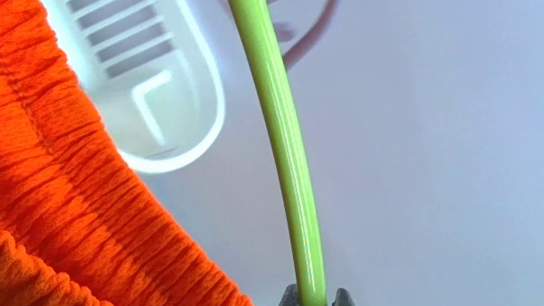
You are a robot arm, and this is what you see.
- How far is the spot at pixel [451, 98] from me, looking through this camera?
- 71.6 centimeters
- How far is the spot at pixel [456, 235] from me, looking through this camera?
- 77.9 centimeters
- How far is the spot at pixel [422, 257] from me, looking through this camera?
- 80.1 centimeters
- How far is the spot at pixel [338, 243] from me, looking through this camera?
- 82.0 centimeters
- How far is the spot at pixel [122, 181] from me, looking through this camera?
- 16.9 centimeters
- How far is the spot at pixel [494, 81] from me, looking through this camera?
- 69.7 centimeters
